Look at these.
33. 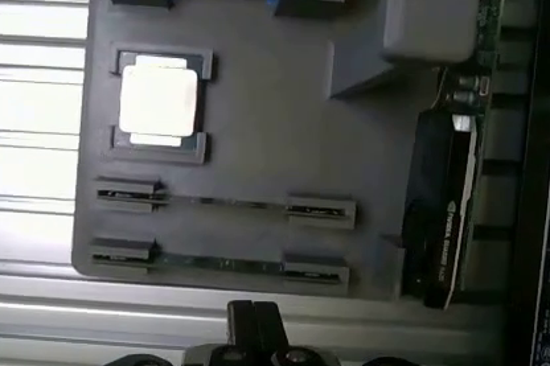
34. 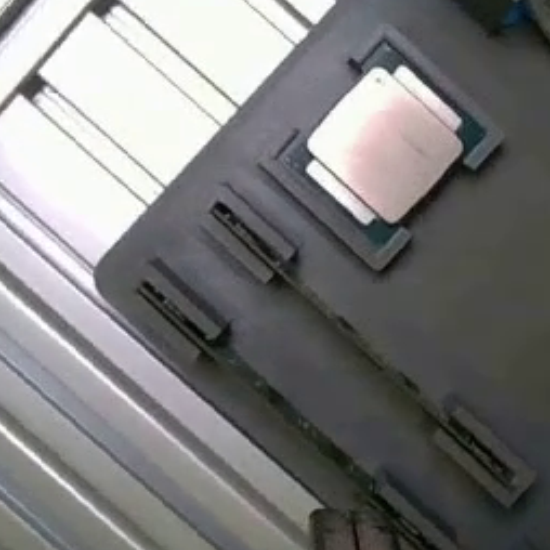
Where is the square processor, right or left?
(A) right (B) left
A
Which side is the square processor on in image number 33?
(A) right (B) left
B
